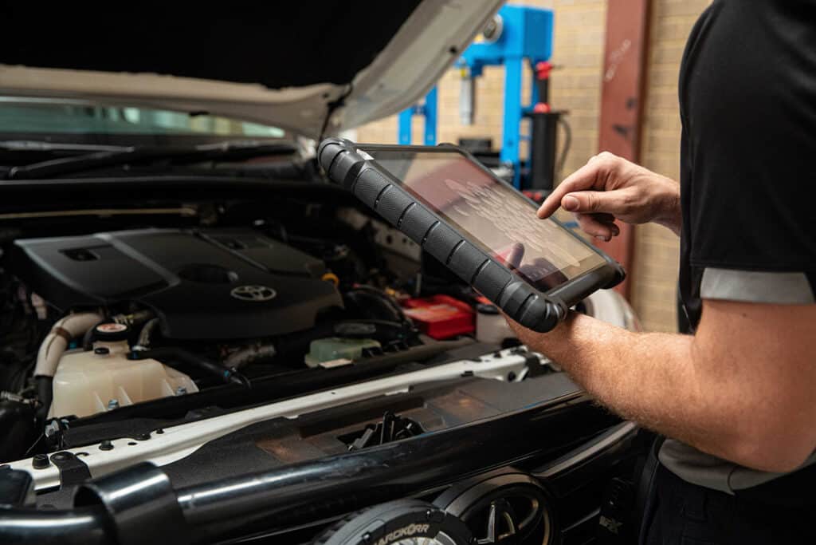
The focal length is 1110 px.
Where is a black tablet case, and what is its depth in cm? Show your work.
Location: (454, 243)
Endpoints: (317, 152), (567, 307)
Size in the image = sqrt((567 - 317)^2 + (307 - 152)^2) = 294 px
Physical size: about 32.6 cm
Distance from the camera = focal length * physical size / size in the image = 1110 * 32.6 / 294 = 123.1 cm
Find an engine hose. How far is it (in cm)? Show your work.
Location: (191, 362)
Endpoints: (132, 350), (248, 379)
Size in the image = sqrt((248 - 132)^2 + (379 - 350)^2) = 120 px
Physical size: about 17.0 cm
Distance from the camera = focal length * physical size / size in the image = 1110 * 17.0 / 120 = 157.2 cm
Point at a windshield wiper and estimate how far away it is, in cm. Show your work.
Location: (150, 155)
Endpoints: (8, 172), (295, 145)
Size in the image = sqrt((295 - 8)^2 + (172 - 145)^2) = 288 px
Physical size: about 54.2 cm
Distance from the camera = focal length * physical size / size in the image = 1110 * 54.2 / 288 = 208.9 cm
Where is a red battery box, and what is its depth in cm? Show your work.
Location: (441, 316)
Endpoints: (405, 309), (475, 322)
Size in the image = sqrt((475 - 405)^2 + (322 - 309)^2) = 71 px
Physical size: about 12.1 cm
Distance from the camera = focal length * physical size / size in the image = 1110 * 12.1 / 71 = 189.2 cm
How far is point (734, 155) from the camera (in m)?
1.098
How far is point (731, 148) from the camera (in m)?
1.099
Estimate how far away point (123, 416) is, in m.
1.447
